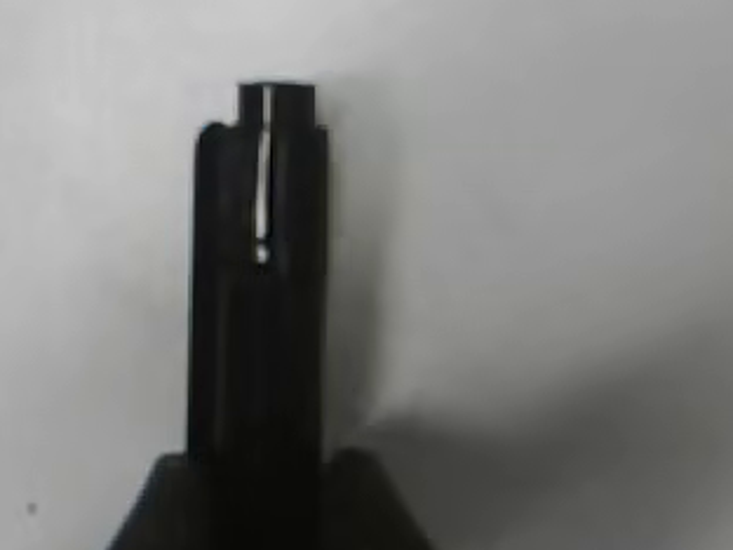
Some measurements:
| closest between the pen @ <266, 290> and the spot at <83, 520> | the pen @ <266, 290> |
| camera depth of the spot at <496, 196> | 12.4 cm |
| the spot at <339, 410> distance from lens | 13.1 cm |
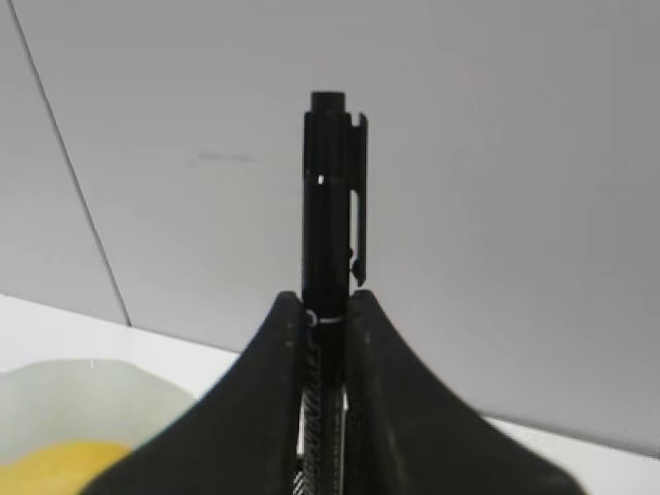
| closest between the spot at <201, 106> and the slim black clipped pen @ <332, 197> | the slim black clipped pen @ <332, 197> |
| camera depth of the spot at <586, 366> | 31.9 cm |
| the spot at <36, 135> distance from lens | 38.4 cm |
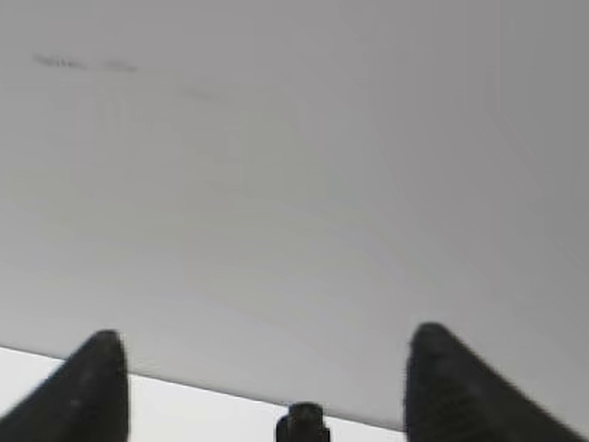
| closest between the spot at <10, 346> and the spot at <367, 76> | the spot at <367, 76> |
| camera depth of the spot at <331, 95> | 27.6 cm |
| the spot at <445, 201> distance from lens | 29.5 cm |
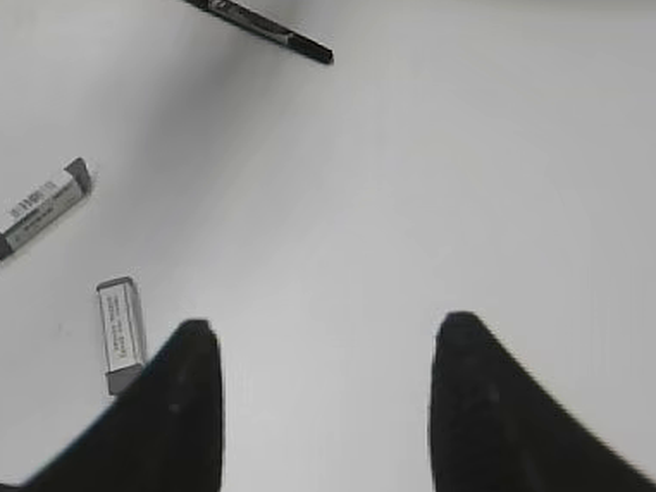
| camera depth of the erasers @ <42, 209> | 41.8 cm |
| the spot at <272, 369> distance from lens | 37.1 cm |
